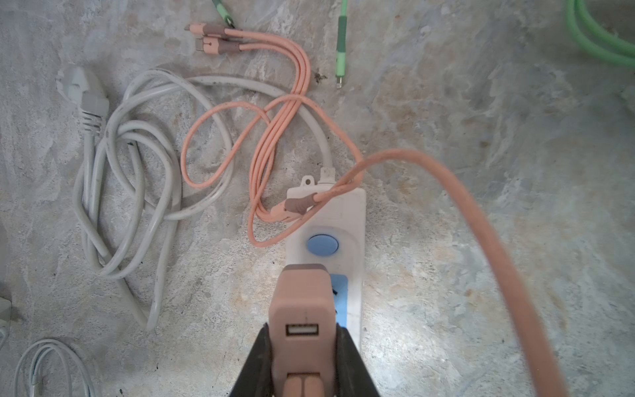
Which is farther out, the dusty pink plug at (302, 309) or the spot at pixel (146, 195)?
Answer:
spot at pixel (146, 195)
Ranking the spot at pixel (332, 371) and the spot at pixel (494, 96) by distance from the camera, which comes out farther?
Answer:
spot at pixel (494, 96)
Find the depth of the spot at pixel (436, 197). (in inches)
Answer:
6.2
